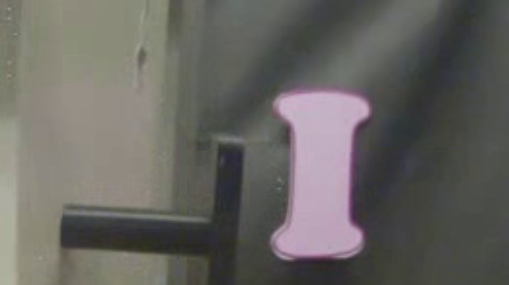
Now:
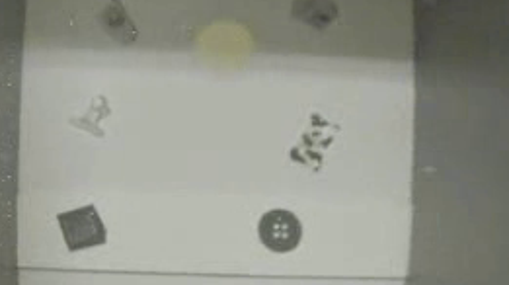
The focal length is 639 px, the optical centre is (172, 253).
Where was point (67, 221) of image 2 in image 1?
out of view
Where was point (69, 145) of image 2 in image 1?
out of view
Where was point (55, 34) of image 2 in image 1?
out of view
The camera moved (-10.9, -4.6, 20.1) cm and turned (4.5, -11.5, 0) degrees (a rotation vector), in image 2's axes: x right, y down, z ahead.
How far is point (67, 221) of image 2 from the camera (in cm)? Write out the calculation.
Same point in image 1: out of view, so can't triangulate
Estimated depth ≈ 58.0 cm
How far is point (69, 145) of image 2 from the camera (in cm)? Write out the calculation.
Same point in image 1: out of view, so can't triangulate
Estimated depth ≈ 57.4 cm
